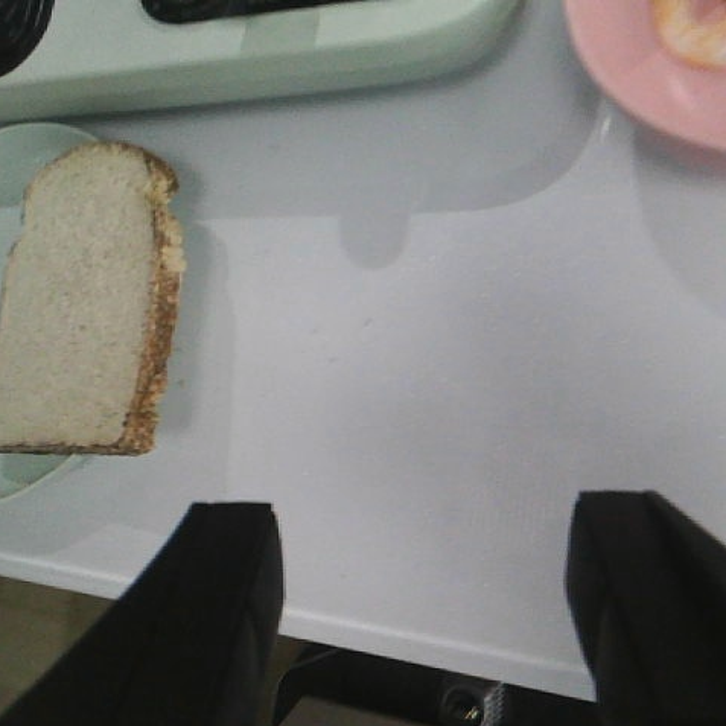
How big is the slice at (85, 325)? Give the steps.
Real size ≈ 13.2 cm
Opposite edges: (60, 452), (122, 143)
Size in pixels = √((122 − 60)² + (452 − 143)²) = 315 px
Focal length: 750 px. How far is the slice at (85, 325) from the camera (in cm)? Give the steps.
Depth = focal length × real size / size in pixels = 750 × 13.2 / 315 = 31.4 cm
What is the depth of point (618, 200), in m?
0.281
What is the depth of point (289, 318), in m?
0.318
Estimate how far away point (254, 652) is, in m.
0.090
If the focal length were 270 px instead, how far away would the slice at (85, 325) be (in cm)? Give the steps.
Depth = focal length × real size / size in pixels = 270 × 13.2 / 315 = 11.3 cm
